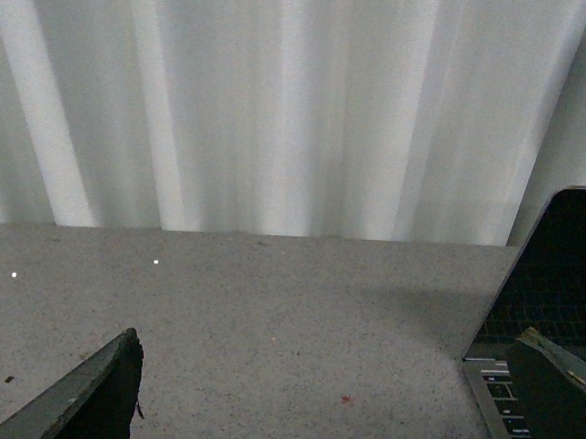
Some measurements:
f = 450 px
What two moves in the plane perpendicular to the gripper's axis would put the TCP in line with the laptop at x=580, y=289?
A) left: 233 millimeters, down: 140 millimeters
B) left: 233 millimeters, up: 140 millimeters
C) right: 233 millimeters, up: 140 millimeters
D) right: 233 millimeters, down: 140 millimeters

D

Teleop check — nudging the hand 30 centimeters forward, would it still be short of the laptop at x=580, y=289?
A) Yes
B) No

B

